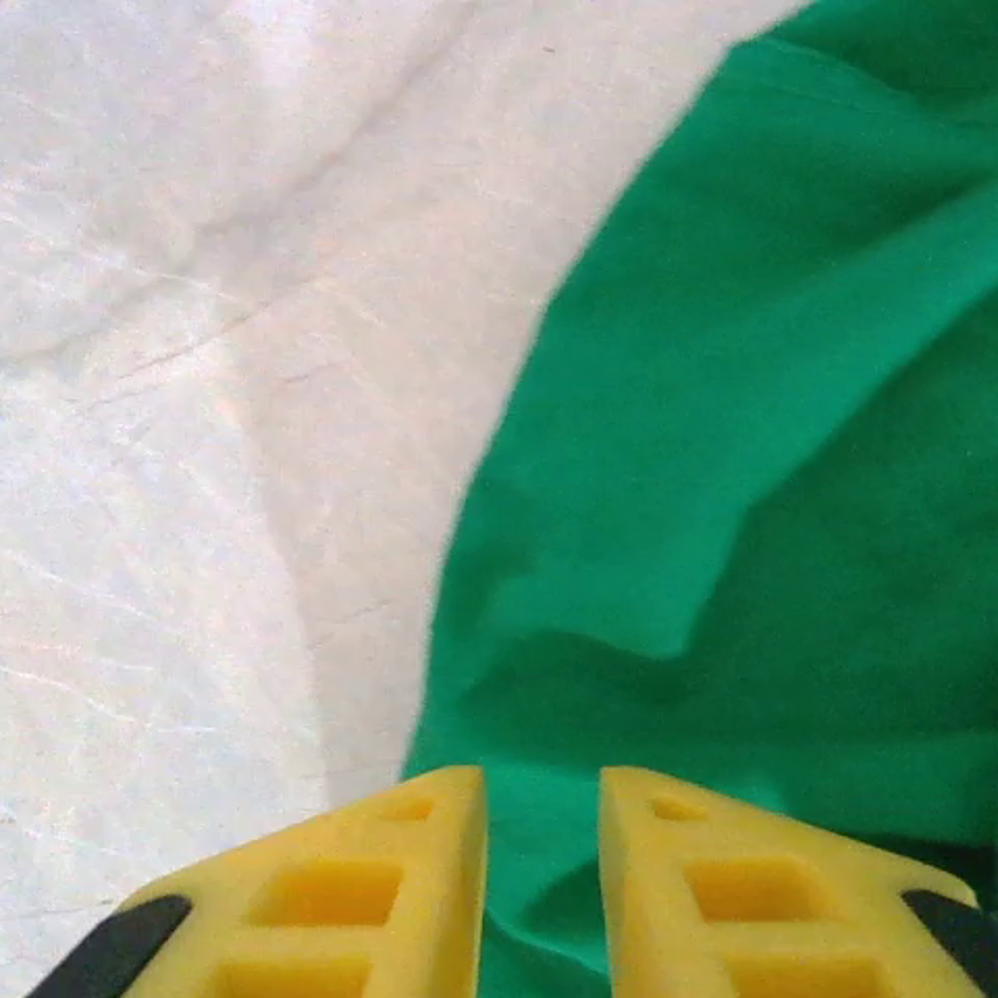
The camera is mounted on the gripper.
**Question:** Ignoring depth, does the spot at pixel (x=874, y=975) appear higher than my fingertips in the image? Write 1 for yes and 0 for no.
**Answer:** 0.

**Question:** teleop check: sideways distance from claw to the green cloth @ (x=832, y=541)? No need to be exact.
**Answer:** For the green cloth @ (x=832, y=541): 4cm right.

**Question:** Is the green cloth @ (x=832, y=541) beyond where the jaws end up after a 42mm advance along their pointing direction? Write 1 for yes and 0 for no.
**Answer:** 0

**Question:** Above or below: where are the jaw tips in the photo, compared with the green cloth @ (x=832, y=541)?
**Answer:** In the photo, the jaw tips are below the green cloth @ (x=832, y=541).

